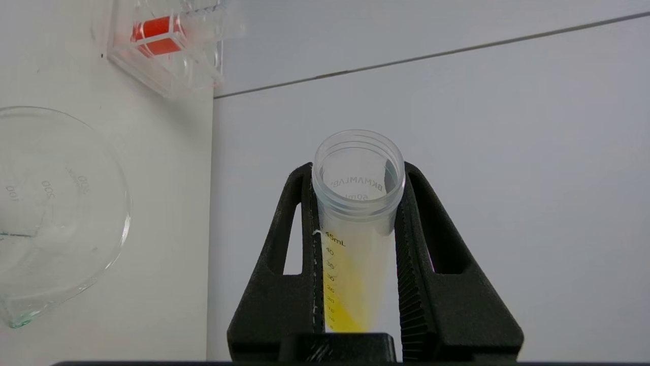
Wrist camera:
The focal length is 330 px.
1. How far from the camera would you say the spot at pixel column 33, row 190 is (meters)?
About 0.221 meters.
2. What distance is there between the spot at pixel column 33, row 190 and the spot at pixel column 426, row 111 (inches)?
About 15.0 inches.
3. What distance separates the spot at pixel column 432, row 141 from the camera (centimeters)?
About 39.5 centimeters.
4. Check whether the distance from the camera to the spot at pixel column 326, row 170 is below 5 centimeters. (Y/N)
N.
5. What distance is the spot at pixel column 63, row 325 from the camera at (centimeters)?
About 23.1 centimeters.
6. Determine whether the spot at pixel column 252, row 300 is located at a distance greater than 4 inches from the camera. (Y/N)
N.
